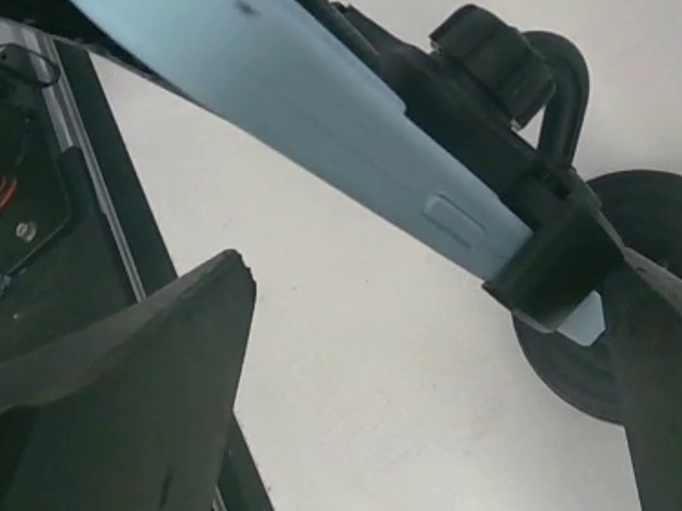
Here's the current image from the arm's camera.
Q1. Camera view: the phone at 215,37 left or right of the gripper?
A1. That's left.

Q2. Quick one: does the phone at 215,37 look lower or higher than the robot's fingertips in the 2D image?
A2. In the 2D image, the phone at 215,37 appears higher than the robot's fingertips.

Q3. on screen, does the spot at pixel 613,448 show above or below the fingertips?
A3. The spot at pixel 613,448 appears below the fingertips in the picture.

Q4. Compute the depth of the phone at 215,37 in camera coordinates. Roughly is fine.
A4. It's about 7 centimetres away.

